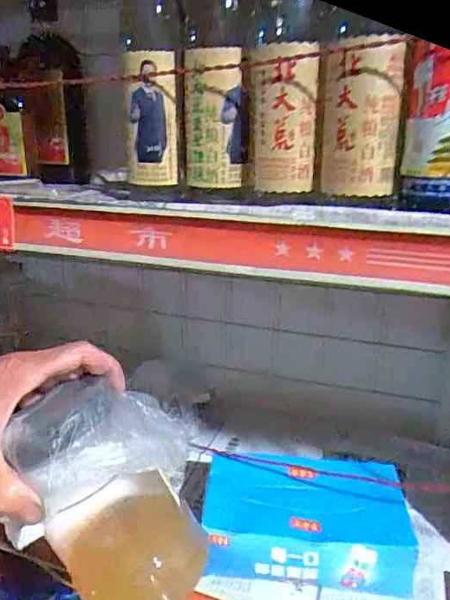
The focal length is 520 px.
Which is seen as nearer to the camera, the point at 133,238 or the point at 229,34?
the point at 133,238

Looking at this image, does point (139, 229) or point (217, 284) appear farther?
point (217, 284)

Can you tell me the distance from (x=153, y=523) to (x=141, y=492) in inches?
1.26

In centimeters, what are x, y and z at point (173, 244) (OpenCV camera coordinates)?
(-3.7, -3.9, 36.7)

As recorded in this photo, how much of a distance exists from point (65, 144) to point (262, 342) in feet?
1.195

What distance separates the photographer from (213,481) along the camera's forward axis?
0.516 metres

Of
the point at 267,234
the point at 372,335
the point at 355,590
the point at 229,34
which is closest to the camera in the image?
the point at 267,234

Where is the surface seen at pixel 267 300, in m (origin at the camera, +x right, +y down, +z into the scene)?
(0.056, 0.001, 0.689)

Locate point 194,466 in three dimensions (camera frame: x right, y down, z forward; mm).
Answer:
(-37, 204, 627)

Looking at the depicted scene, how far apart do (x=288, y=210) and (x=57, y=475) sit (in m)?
0.215

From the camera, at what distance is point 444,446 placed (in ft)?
2.096

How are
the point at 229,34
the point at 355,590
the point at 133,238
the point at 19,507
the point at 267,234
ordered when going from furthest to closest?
the point at 229,34 > the point at 355,590 > the point at 133,238 > the point at 267,234 > the point at 19,507

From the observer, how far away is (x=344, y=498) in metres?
0.502

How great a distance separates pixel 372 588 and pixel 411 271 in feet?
0.990

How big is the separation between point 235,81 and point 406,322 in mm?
356

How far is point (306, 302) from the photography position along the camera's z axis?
0.678m

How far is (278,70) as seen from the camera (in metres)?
0.424

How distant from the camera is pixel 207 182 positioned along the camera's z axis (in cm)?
47.3

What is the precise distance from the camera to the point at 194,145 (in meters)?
0.476

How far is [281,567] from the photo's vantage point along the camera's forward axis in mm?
450

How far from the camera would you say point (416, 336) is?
63.9 centimetres

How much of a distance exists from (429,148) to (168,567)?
35.9 centimetres

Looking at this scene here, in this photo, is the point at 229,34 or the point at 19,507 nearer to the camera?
the point at 19,507
